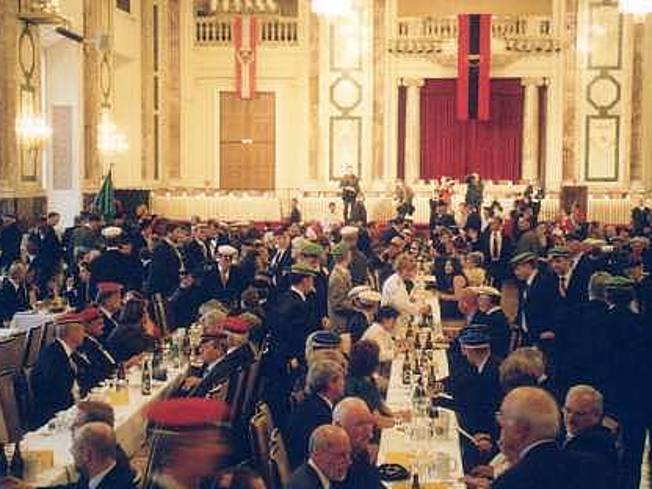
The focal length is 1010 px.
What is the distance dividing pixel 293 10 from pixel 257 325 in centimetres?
2035

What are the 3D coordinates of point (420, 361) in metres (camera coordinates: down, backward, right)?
(0.91, -7.88, 0.74)

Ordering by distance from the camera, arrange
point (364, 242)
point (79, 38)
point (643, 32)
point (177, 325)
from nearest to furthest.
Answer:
1. point (177, 325)
2. point (364, 242)
3. point (79, 38)
4. point (643, 32)

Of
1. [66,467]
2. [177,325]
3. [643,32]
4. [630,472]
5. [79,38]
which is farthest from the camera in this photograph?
[643,32]

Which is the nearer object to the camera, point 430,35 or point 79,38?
point 79,38

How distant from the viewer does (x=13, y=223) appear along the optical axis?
46.0 feet

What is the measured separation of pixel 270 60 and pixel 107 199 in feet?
30.7

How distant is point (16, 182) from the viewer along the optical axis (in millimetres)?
16179

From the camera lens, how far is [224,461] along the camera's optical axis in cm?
400

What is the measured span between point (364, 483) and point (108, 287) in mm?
4573

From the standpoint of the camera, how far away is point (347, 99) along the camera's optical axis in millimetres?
24571

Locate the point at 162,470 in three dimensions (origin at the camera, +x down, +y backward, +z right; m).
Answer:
(0.82, -3.69, -0.60)

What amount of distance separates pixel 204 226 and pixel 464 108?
423 inches

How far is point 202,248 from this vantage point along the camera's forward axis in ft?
44.1

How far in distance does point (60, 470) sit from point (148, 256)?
905 cm

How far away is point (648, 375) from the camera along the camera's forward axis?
719 centimetres

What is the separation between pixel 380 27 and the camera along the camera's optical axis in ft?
80.1

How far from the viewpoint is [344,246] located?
34.8ft

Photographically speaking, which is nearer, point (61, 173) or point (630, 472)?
point (630, 472)

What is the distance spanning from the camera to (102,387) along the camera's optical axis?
7.15 m

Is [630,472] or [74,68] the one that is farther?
[74,68]

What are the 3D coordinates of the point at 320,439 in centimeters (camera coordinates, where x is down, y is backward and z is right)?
(79, -409, -2)

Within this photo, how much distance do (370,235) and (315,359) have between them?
9.42 meters
